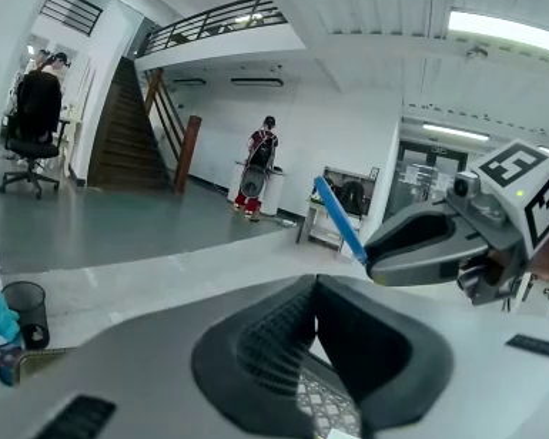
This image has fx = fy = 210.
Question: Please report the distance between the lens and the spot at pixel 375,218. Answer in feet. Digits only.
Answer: 10.8

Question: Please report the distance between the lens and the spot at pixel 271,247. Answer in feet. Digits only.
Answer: 9.2

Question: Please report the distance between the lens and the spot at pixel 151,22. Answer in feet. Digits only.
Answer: 15.5

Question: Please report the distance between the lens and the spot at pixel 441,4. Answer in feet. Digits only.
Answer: 2.9

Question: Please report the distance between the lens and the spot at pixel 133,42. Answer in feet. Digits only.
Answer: 16.2

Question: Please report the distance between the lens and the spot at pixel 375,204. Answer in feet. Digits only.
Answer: 9.9

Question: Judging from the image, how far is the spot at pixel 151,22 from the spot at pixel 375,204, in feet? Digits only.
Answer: 27.3

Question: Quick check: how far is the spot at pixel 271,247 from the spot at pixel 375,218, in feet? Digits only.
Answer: 5.9

